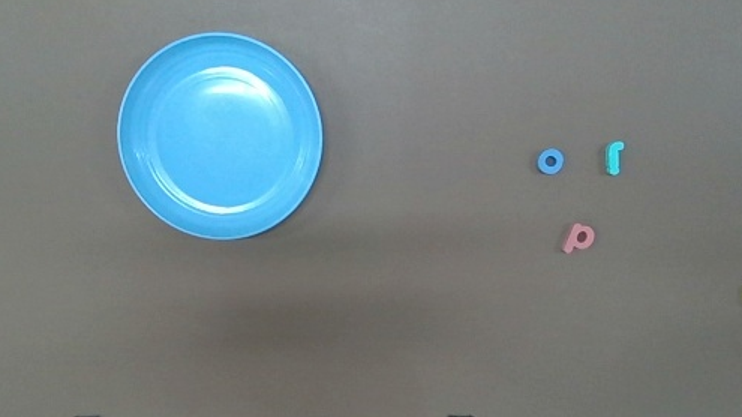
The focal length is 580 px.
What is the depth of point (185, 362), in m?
0.622
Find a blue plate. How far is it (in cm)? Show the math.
Location: (221, 123)
Opposite edges: (220, 33), (220, 239)
Size in the image = 239 - 33 = 206 px
Actual size: about 19.8 cm
Depth = focal length * actual size / size in the image = 580 * 19.8 / 206 = 55.7 cm
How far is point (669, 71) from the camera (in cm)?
56.3
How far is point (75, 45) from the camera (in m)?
0.567
